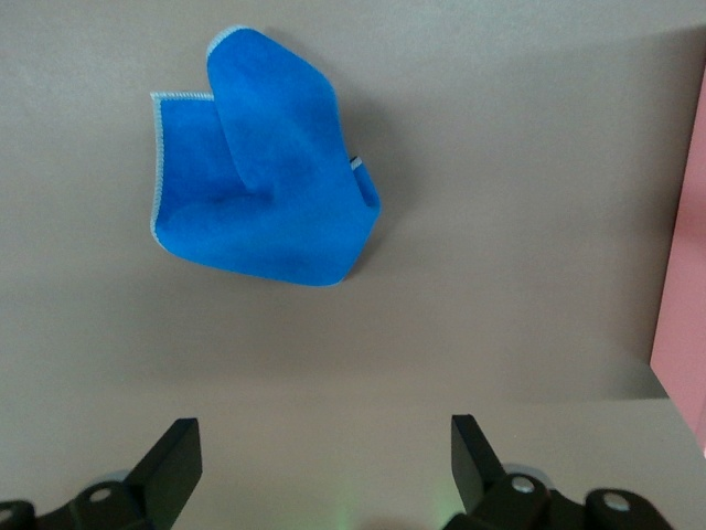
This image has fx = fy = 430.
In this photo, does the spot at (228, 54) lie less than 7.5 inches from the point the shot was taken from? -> No.
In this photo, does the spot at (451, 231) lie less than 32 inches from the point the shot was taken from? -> Yes.
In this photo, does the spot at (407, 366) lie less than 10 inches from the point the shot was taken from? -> No.
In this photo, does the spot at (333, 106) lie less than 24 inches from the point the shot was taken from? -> Yes.
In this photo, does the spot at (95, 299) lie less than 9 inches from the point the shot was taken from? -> No.
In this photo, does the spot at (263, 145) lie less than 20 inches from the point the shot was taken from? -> Yes.
